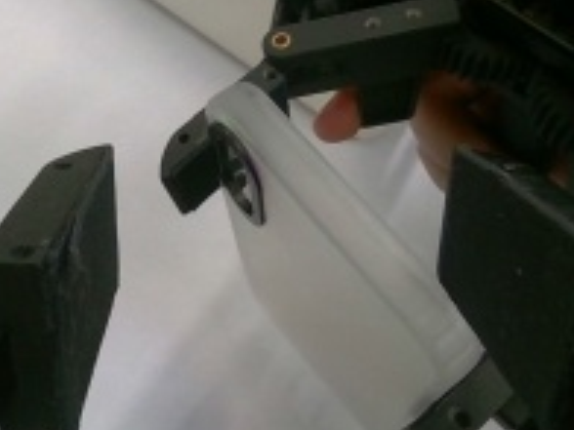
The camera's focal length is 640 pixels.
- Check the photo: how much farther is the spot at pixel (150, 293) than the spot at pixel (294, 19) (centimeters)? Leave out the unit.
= 10.4
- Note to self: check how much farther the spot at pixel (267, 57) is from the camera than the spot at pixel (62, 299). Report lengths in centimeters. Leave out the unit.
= 9.0
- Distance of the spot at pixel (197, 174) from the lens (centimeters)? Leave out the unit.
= 16.0
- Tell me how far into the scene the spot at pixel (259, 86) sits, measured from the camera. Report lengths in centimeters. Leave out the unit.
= 16.2
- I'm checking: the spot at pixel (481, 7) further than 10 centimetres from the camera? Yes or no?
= Yes.
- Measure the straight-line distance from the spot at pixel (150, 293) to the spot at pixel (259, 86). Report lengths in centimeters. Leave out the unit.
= 15.3
